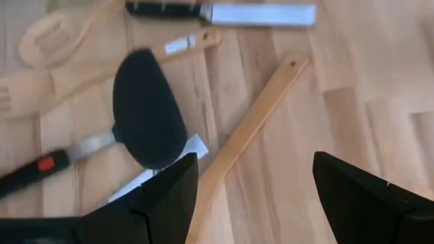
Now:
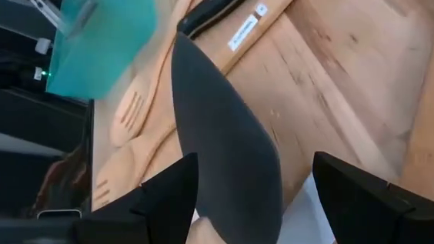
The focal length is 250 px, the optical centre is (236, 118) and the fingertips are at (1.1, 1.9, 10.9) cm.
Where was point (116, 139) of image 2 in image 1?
[27, 57]
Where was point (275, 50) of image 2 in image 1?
[191, 66]
